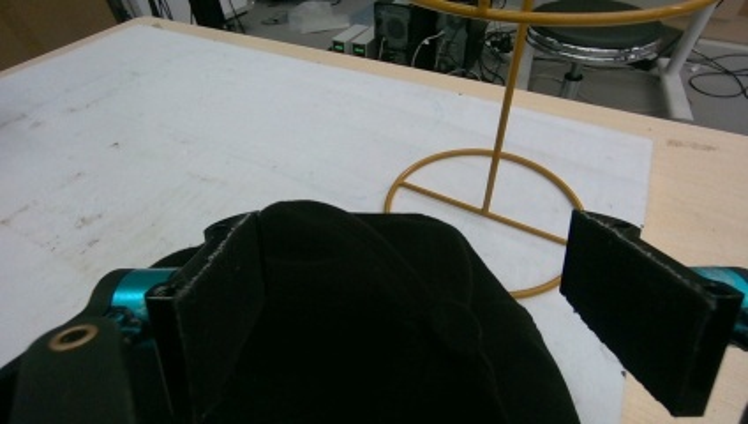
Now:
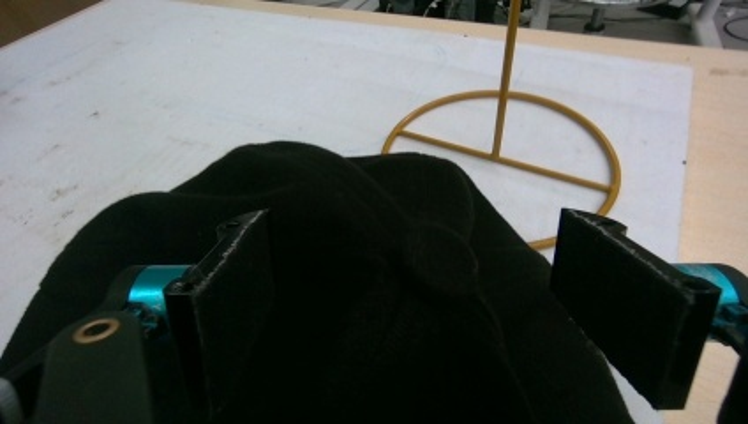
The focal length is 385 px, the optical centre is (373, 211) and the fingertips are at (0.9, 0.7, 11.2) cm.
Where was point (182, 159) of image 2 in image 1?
[202, 195]
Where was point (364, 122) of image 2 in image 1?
[369, 171]
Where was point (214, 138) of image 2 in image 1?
[231, 177]
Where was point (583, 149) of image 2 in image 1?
[559, 209]
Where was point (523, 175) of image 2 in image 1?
[507, 230]
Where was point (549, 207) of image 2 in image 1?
[529, 260]
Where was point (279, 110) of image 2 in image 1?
[292, 153]
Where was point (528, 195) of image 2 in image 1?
[511, 248]
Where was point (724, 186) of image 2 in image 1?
[673, 248]
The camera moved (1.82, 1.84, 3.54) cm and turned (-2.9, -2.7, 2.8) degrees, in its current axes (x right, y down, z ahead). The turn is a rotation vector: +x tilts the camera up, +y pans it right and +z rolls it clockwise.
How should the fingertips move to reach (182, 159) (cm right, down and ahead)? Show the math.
Same point in image 1: (202, 195)
Lens distortion: small
With the camera's turn undone = (202, 195) rotated by (2.9, 2.7, -2.8) degrees = (222, 184)
Shift in x = 222 - 182 = 40 px
Pixels from centre = 222 - 373 = -151 px
Depth = (focal length * move right - pixels from centre * move ahead) / shift = (385 * 1.82 - (-151) * 3.54) / 40 = (700.7 - (-534.54)) / 40 = 1235.24 / 40 = 30.9 cm
Right of the camera = (x - centre x) * depth / focal length = (182 - 373) * 30.9 / 385 = -15.3 cm
Down from the camera = (y - centre y) * depth / focal length = (159 - 211) * 30.9 / 385 = -4.2 cm
Offset = (right, down, depth) - fingertips = (-15.3, -4.2, 30.9) - (0.9, 0.7, 11.2) = (-16.2, -4.9, 19.7) cm
Would closing now pinch that exact spot? no
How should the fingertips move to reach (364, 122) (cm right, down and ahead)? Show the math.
Same point in image 1: (369, 171)
Lens distortion: small
With the camera's turn undone = (369, 171) rotated by (2.9, 2.7, -2.8) degrees = (385, 151)
Shift in y = 151 - 122 = 29 px
Pixels from centre = 151 - 211 = -60 px
Depth = (focal length * move down - pixels from centre * move ahead) / shift = (385 * 1.84 - (-60) * 3.54) / 29 = (708.4 - (-212.4)) / 29 = 920.8 / 29 = 31.8 cm
Right of the camera = (x - centre x) * depth / focal length = (364 - 373) * 31.8 / 385 = -0.7 cm
Down from the camera = (y - centre y) * depth / focal length = (122 - 211) * 31.8 / 385 = -7.4 cm
Offset = (right, down, depth) - fingertips = (-0.7, -7.4, 31.8) - (0.9, 0.7, 11.2) = (-1.6, -8.1, 20.6) cm
Would closing now pinch that exact spot? no
